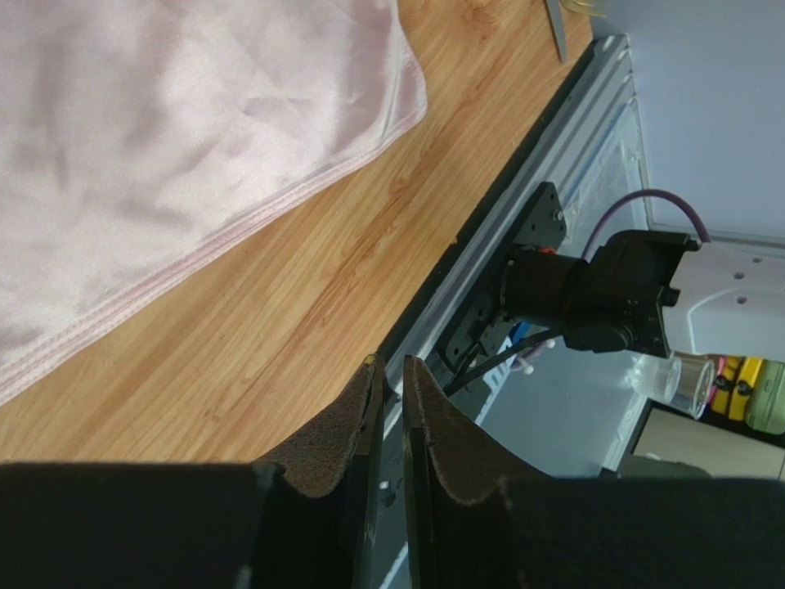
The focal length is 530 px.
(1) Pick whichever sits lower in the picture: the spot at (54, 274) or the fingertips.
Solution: In the picture, the fingertips appear lower than the spot at (54, 274).
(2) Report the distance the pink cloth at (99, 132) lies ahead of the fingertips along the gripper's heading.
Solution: Depth-wise, along the approach, the pink cloth at (99, 132) lies in front of the fingers by 0.110 m.
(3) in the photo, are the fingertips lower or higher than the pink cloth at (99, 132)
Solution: The fingertips are lower in the photo.
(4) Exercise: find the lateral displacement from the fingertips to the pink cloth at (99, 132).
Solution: In the left-right direction, the pink cloth at (99, 132) is displaced from the claw by 0.123 m left.
